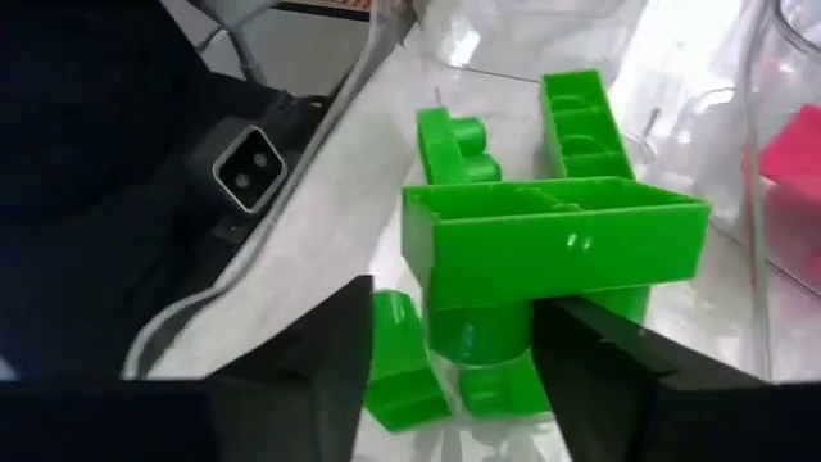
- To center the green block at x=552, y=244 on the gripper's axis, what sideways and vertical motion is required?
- 1 inch to the right, then 1 inch up.
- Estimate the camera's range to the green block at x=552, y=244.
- 3 inches.
